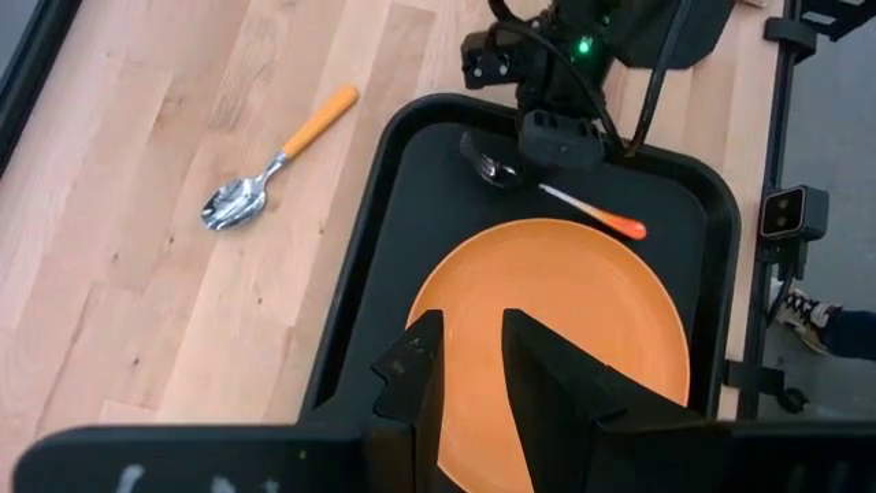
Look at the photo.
To grasp the plate at [549, 267], the jaws have to slide right.
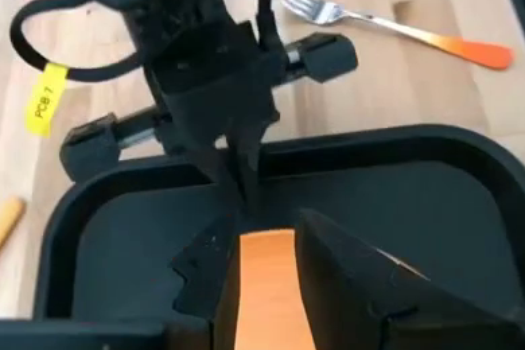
To grasp the tray at [419, 186], the jaws have to slide right.
